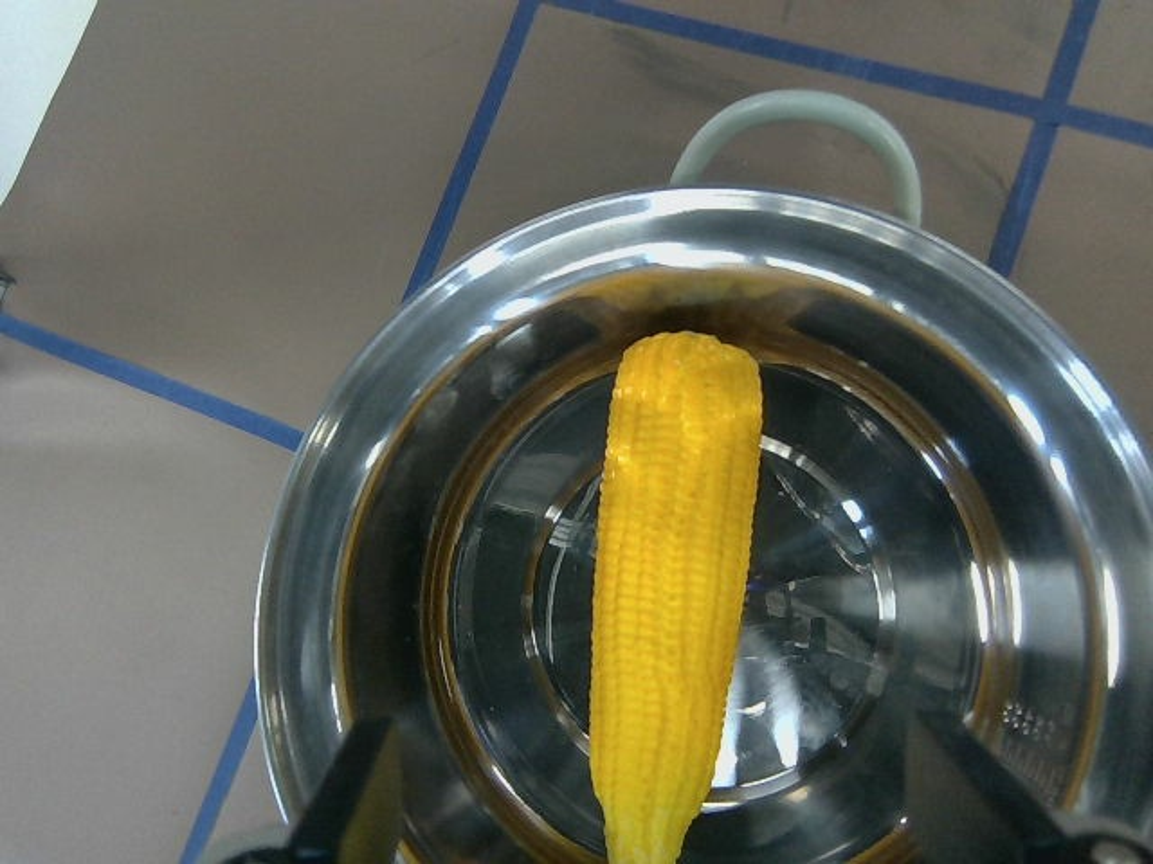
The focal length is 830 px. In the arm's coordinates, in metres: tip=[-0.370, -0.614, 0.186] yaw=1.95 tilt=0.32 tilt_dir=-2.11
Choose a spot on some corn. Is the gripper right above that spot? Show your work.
Corn: pixel (678, 486)
Spot straight below the gripper: (686, 669)
Gap right in the image ≈ -0.001 m
Gap up in the image ≈ 0.055 m
Image right, in the arm's axes = (cos(yaw), sin(yaw)) = (cos(1.95), sin(1.95)) = (-0.370, 0.929)
Image up, in the arm's axes = (-sin(yaw), cos(yaw)) = (-0.929, -0.370)
Move = gap right · image right + gap up · image up = -0.001 · (-0.370, 0.929) + 0.055 · (-0.929, -0.370) = (-0.051, -0.021) m
Goal = tip + move = (-0.370, -0.614) + (-0.051, -0.021) = (-0.421, -0.635) m
Distance to move = √((-0.051)² + (-0.021)²) = 0.055 m
Lined up (within 0.02 m)? 0.055 ≥ 0.02, so no
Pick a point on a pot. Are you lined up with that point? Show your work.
Pot: pixel (955, 530)
Spot straight below the gripper: (686, 669)
Gap right in the image ≈ 0.084 m
Gap up in the image ≈ 0.042 m
Image right, in the arm's axes = (cos(yaw), sin(yaw)) = (cos(1.95), sin(1.95)) = (-0.370, 0.929)
Image up, in the arm's axes = (-sin(yaw), cos(yaw)) = (-0.929, -0.370)
Move = gap right · image right + gap up · image up = 0.084 · (-0.370, 0.929) + 0.042 · (-0.929, -0.370) = (-0.070, 0.062) m
Goal = tip + move = (-0.370, -0.614) + (-0.070, 0.062) = (-0.440, -0.552) m
Distance to move = √((-0.070)² + 0.062²) = 0.094 m
Lined up (within 0.02 m)? 0.094 ≥ 0.02, so no
